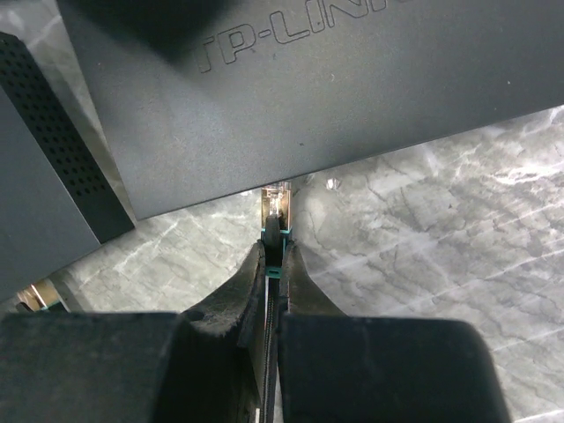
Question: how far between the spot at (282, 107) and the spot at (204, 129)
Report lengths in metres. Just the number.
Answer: 0.030

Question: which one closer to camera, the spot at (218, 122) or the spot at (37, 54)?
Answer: spot at (218, 122)

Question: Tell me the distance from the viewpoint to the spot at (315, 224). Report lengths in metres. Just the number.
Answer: 0.153

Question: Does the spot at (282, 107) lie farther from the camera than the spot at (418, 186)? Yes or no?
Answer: No.

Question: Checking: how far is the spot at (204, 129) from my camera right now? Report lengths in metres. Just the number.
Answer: 0.124

